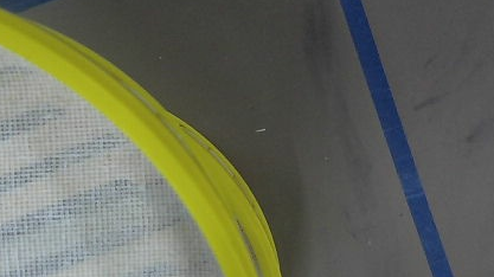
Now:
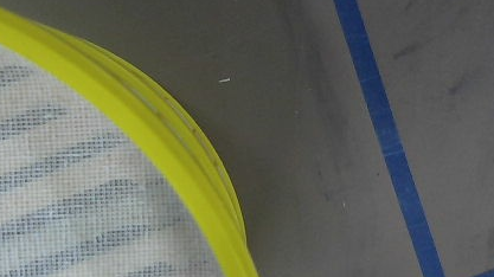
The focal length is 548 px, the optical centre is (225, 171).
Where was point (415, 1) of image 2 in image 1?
[433, 59]
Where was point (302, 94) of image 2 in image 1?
[331, 142]
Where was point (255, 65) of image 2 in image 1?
[288, 117]
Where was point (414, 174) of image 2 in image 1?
[434, 215]
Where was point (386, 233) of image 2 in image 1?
[409, 269]
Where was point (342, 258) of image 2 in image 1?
out of view
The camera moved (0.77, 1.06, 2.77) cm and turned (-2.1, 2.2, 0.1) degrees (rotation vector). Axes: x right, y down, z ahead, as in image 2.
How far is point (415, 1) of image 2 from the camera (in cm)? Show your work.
In image 1: (433, 59)
Lens distortion: small
Without the rotation = (433, 59) rotated by (2.1, -2.2, -0.1) degrees = (411, 39)
Shift in y = 39 − 1 = 38 px
Pixels from centre = 39 − 171 = -132 px
Depth = (focal length × move down − pixels from centre × move ahead) ÷ shift = (548 × 1.06 − (-132) × 2.77) ÷ 38 = (580.88 − (-365.64)) ÷ 38 = 946.52 ÷ 38 = 24.9 cm
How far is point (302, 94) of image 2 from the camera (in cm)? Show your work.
In image 1: (331, 142)
Lens distortion: small
Without the rotation = (331, 142) rotated by (2.1, -2.2, -0.1) degrees = (309, 122)
Shift in y = 122 − 94 = 28 px
Pixels from centre = 122 − 171 = -49 px
Depth = (focal length × move down − pixels from centre × move ahead) ÷ shift = (548 × 1.06 − (-49) × 2.77) ÷ 28 = (580.88 − (-135.73)) ÷ 28 = 716.61 ÷ 28 = 25.6 cm
